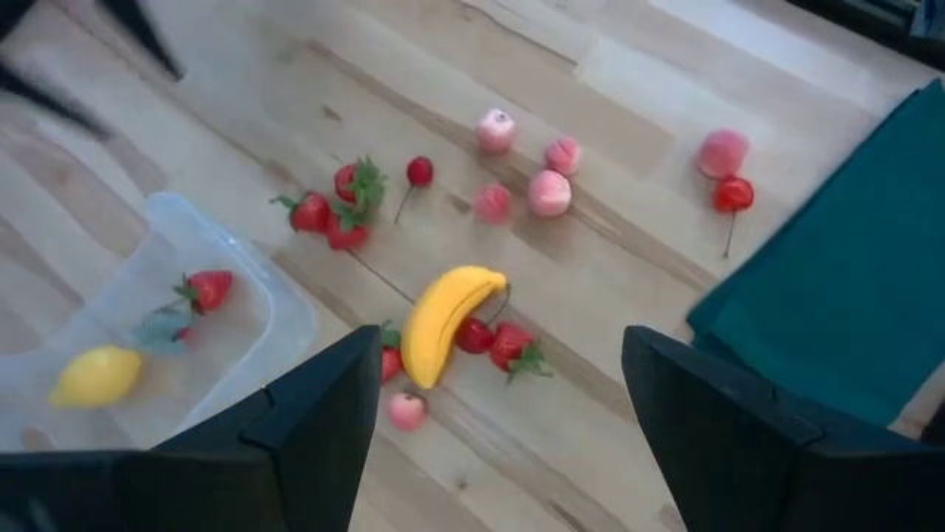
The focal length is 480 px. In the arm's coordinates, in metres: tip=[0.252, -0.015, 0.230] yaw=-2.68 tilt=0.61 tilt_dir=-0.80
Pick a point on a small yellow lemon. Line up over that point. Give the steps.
Small yellow lemon: at (99, 374)
Going straight down, the gripper lands at: (557, 363)
Error right in the image ≈ -0.336 m
Error up in the image ≈ -0.011 m
Image right, in the arm's axes = (cos(yaw), sin(yaw)) = (cos(-2.68), sin(-2.68)) = (-0.895, -0.445)
Image up, in the arm's axes = (-sin(yaw), cos(yaw)) = (0.445, -0.895)
Move = error right · image right + error up · image up = -0.336 · (-0.895, -0.445) + (-0.011) · (0.445, -0.895) = (0.296, 0.159) m
Target = tip + move = (0.252, -0.015) + (0.296, 0.159) = (0.548, 0.144) m
Distance to move = √(0.296² + 0.159²) = 0.336 m
Already lined up (within 0.02 m)? 0.336 ≥ 0.02, so no
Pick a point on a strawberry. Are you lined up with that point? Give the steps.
Strawberry: at (204, 287)
Going straight down, the gripper lands at: (557, 363)
Error right in the image ≈ -0.271 m
Error up in the image ≈ 0.058 m
Image right, in the arm's axes = (cos(yaw), sin(yaw)) = (cos(-2.68), sin(-2.68)) = (-0.895, -0.445)
Image up, in the arm's axes = (-sin(yaw), cos(yaw)) = (0.445, -0.895)
Move = error right · image right + error up · image up = -0.271 · (-0.895, -0.445) + 0.058 · (0.445, -0.895) = (0.268, 0.069) m
Target = tip + move = (0.252, -0.015) + (0.268, 0.069) = (0.520, 0.054) m
Distance to move = √(0.268² + 0.069²) = 0.277 m
Lined up (within 0.02 m)? 0.277 ≥ 0.02, so no
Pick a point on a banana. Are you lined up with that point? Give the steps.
Banana: at (467, 282)
Going straight down, the gripper lands at: (557, 363)
Error right in the image ≈ -0.059 m
Error up in the image ≈ 0.055 m
Image right, in the arm's axes = (cos(yaw), sin(yaw)) = (cos(-2.68), sin(-2.68)) = (-0.895, -0.445)
Image up, in the arm's axes = (-sin(yaw), cos(yaw)) = (0.445, -0.895)
Move = error right · image right + error up · image up = -0.059 · (-0.895, -0.445) + 0.055 · (0.445, -0.895) = (0.077, -0.023) m
Target = tip + move = (0.252, -0.015) + (0.077, -0.023) = (0.329, -0.038) m
Distance to move = √(0.077² + (-0.023)²) = 0.080 m
Lined up (within 0.02 m)? 0.080 ≥ 0.02, so no
